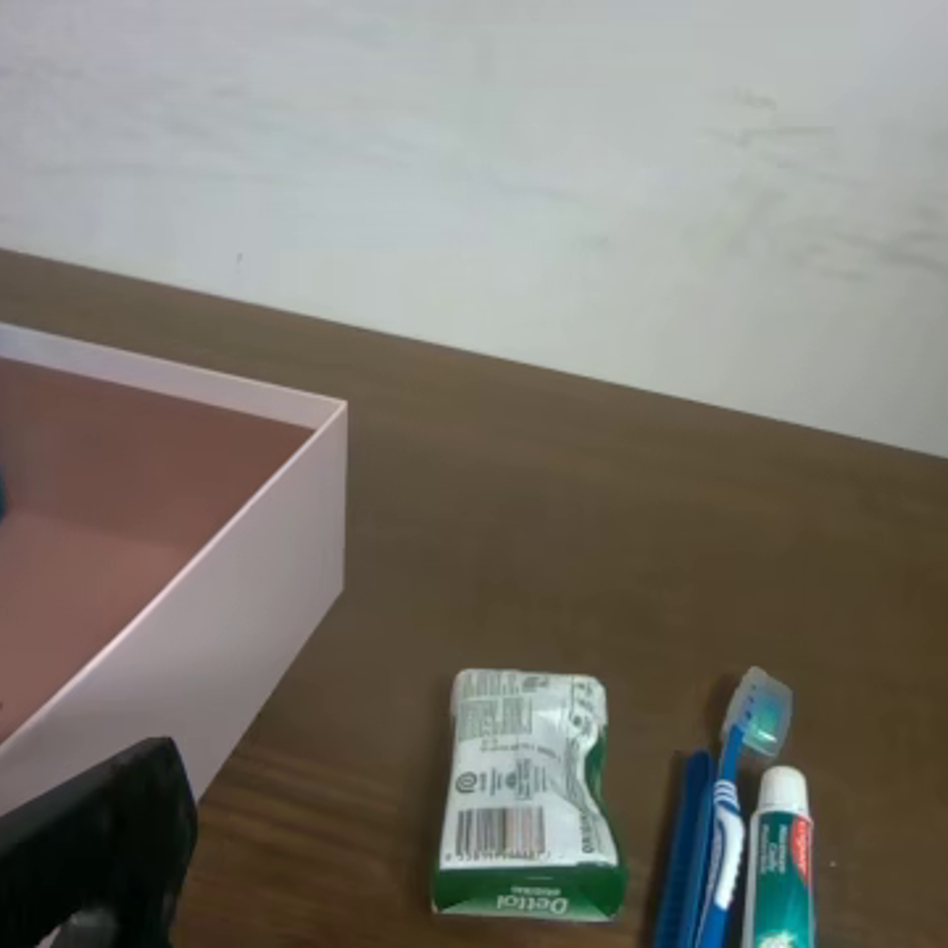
### From the camera's view, which side of the gripper is the toothbrush near (762, 701) not on, right or left?
A: right
B: left
B: left

### For someone standing behind the camera and looking the same way, is the toothbrush near (762, 701) to their right or left?
A: left
B: right
B: right

